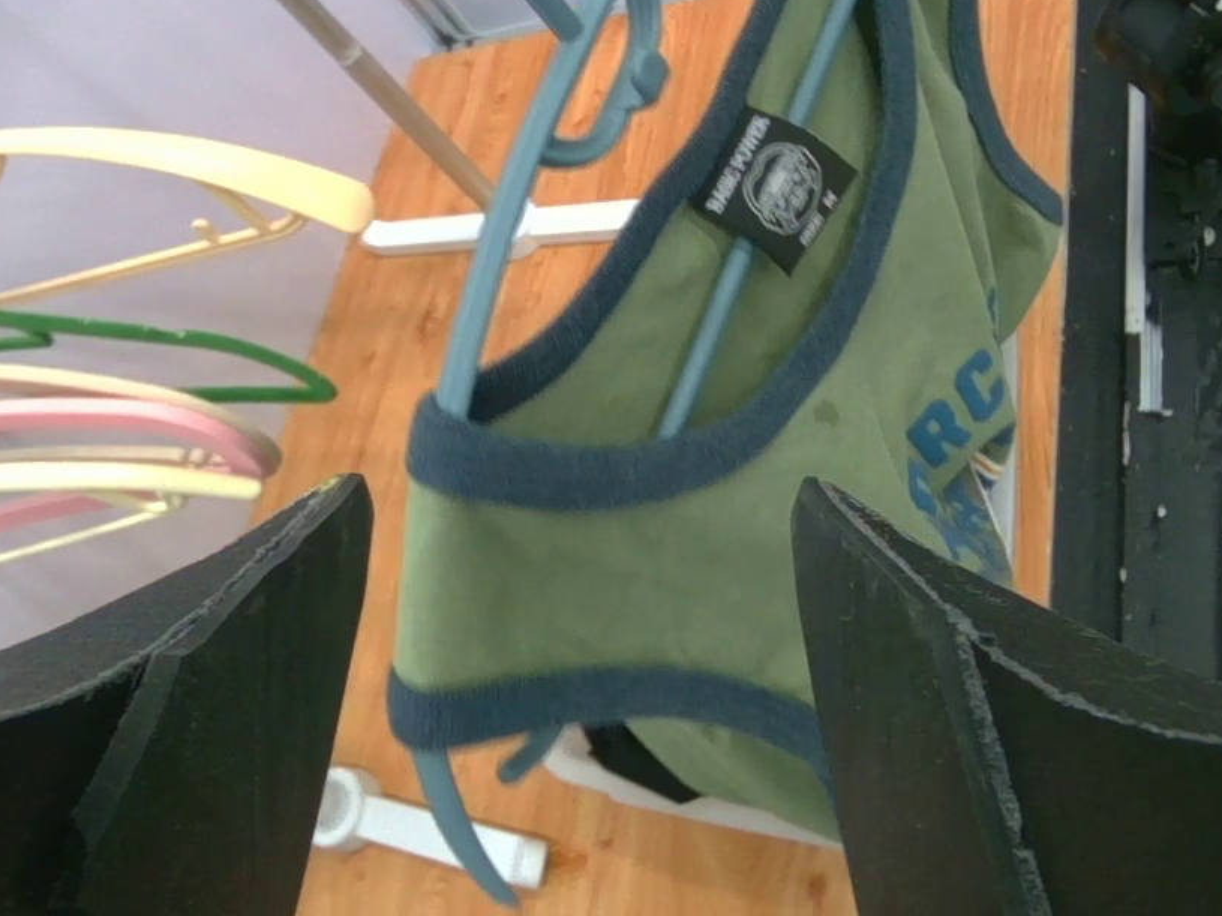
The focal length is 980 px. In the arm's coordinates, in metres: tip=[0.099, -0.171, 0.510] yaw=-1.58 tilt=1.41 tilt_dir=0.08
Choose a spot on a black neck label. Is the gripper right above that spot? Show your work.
Black neck label: at (783, 179)
Spot straight below the gripper: (1017, 815)
Error right in the picture ≈ 0.014 m, ignoring height (the point only appears left of the landing spot because of the viewpoint)
Error up in the picture ≈ 0.132 m
Picture right, in the arm's axes = (cos(yaw), sin(yaw)) = (cos(-1.58), sin(-1.58)) = (-0.009, -1.000)
Picture up, in the arm's axes = (-sin(yaw), cos(yaw)) = (1.000, -0.009)
Move = error right × picture right + error up × picture up = 0.014 × (-0.009, -1.000) + 0.132 × (1.000, -0.009) = (0.132, -0.015) m
Goal = tip + move = (0.099, -0.171) + (0.132, -0.015) = (0.231, -0.186) m
Distance to move = √(0.132² + (-0.015)²) = 0.133 m
Lined up (within 0.02 m)? 0.133 ≥ 0.02, so no
